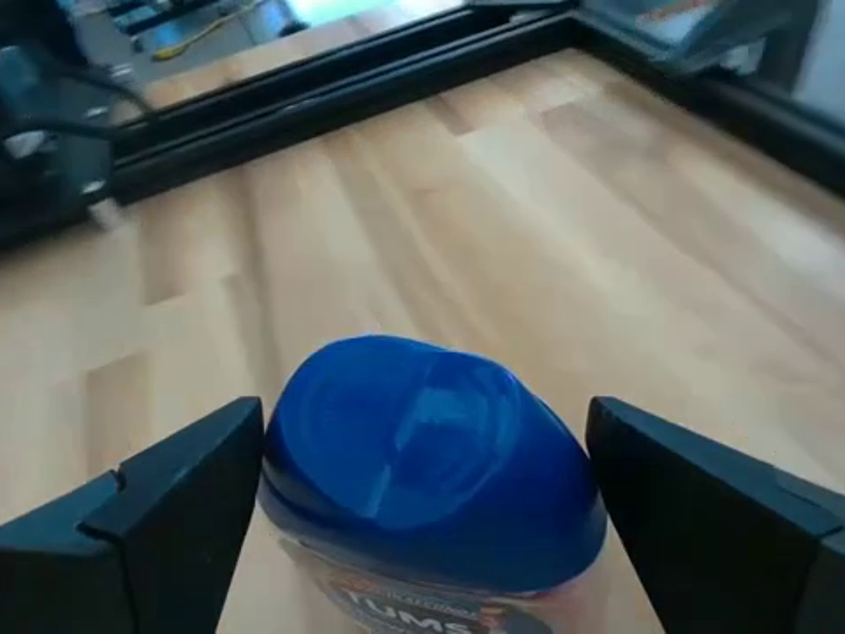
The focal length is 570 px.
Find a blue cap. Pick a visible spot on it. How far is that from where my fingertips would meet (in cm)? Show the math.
Where the fingertips would meet: pixel (433, 418), depth ~ 10.9 cm
Blue cap: pixel (426, 481), depth ~ 9.1 cm
Forward = object depth - fingertip depth = 9.1 - 10.9 = -1.8 cm
Right of the fingertips ~ -0.3 cm
Down from the fingertips ~ 0.7 cm
Total distance = sqrt(forward**2 + right**2 + down**2) = sqrt((-1.8)**2 + (-0.3)**2 + 0.7**2) = 2.0 cm
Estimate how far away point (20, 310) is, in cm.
29.5
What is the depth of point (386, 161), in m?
0.32
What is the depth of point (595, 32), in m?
0.35
